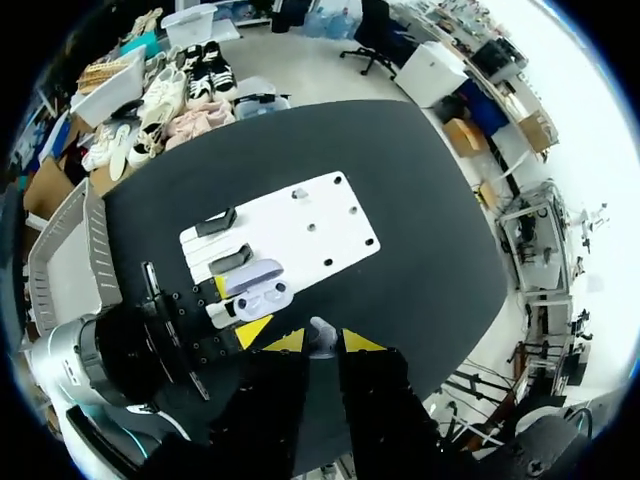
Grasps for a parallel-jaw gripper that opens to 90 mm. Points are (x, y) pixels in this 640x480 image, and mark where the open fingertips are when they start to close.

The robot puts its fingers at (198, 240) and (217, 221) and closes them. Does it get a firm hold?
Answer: No

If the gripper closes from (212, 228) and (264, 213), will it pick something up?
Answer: No

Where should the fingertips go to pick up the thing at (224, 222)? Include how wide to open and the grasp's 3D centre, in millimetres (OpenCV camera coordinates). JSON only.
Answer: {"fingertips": [[214, 214], [223, 238]], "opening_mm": 42, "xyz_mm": [-158, -37, 287]}

